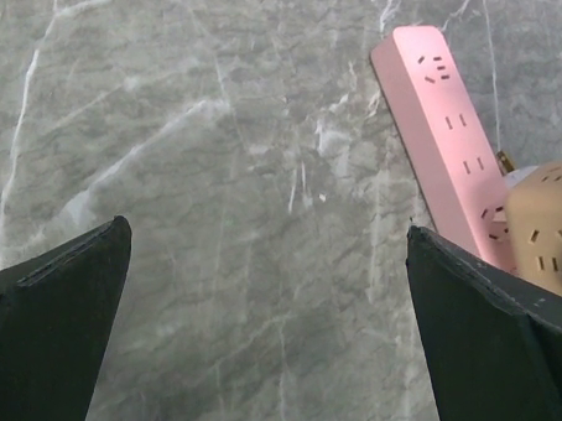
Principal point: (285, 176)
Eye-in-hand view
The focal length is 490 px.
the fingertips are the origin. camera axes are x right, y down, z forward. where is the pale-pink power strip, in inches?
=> [4.0, -0.9, 4.9]
